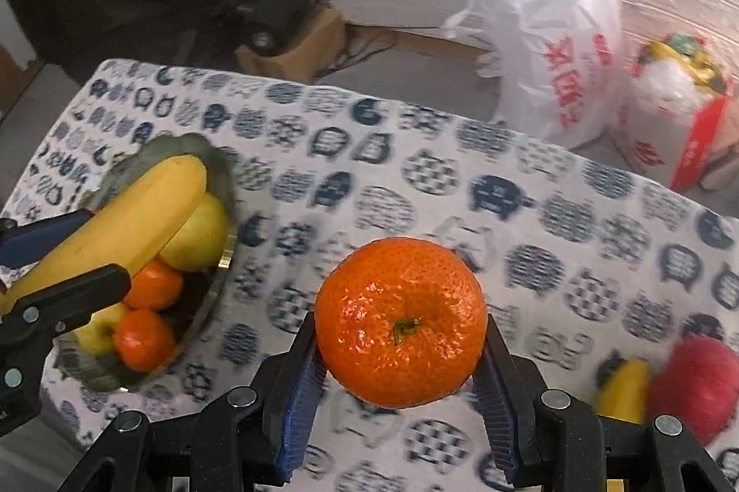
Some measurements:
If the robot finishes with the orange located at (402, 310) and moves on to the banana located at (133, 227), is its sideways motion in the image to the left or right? left
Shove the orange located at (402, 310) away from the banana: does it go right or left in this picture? right
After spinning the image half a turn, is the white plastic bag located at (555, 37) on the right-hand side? no
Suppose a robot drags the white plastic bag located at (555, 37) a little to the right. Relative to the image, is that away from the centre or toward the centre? away from the centre
